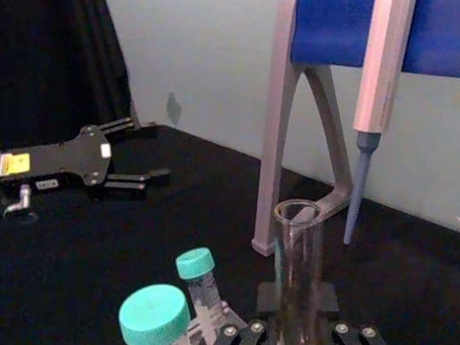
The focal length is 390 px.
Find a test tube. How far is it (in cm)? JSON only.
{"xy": [303, 339], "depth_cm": 14.1}
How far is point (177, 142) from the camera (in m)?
0.781
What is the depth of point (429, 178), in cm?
44.9
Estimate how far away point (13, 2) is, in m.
0.810
